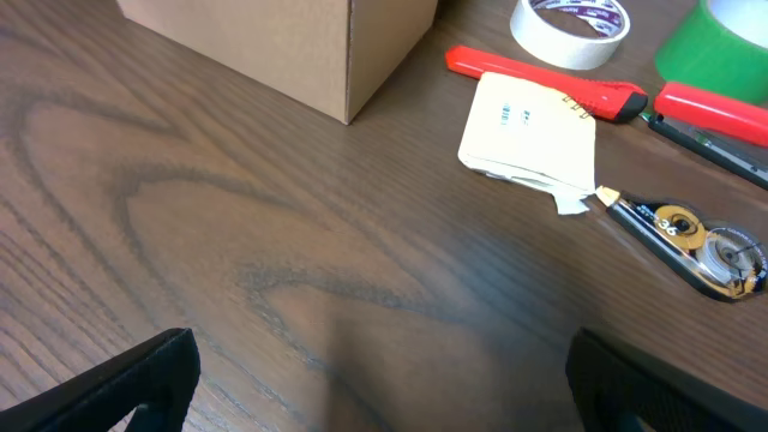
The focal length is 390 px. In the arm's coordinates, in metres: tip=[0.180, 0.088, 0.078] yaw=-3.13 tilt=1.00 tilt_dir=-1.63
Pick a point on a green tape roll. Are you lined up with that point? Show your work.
Green tape roll: pixel (708, 59)
Spot straight below the gripper: (360, 403)
Error right in the image ≈ 0.243 m
Error up in the image ≈ 0.224 m
Image right, in the arm's axes = (cos(yaw), sin(yaw)) = (cos(-3.13), sin(-3.13)) = (-1.000, -0.012)
Image up, in the arm's axes = (-sin(yaw), cos(yaw)) = (0.012, -1.000)
Move = error right * image right + error up * image up = 0.243 * (-1.000, -0.012) + 0.224 * (0.012, -1.000) = (-0.240, -0.227) m
Goal = tip + move = (0.180, 0.088) + (-0.240, -0.227) = (-0.060, -0.139) m
Length of the move = sqrt((-0.240)^2 + (-0.227)^2) = 0.330 m
Lined up (within 0.02 m)? 0.330 >= 0.02, so no
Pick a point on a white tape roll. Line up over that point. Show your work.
White tape roll: pixel (571, 52)
Spot straight below the gripper: (360, 403)
Error right in the image ≈ 0.153 m
Error up in the image ≈ 0.243 m
Image right, in the arm's axes = (cos(yaw), sin(yaw)) = (cos(-3.13), sin(-3.13)) = (-1.000, -0.012)
Image up, in the arm's axes = (-sin(yaw), cos(yaw)) = (0.012, -1.000)
Move = error right * image right + error up * image up = 0.153 * (-1.000, -0.012) + 0.243 * (0.012, -1.000) = (-0.150, -0.245) m
Goal = tip + move = (0.180, 0.088) + (-0.150, -0.245) = (0.030, -0.157) m
Length of the move = sqrt((-0.150)^2 + (-0.245)^2) = 0.287 m
Lined up before the move (within 0.02 m)? 0.287 >= 0.02, so no
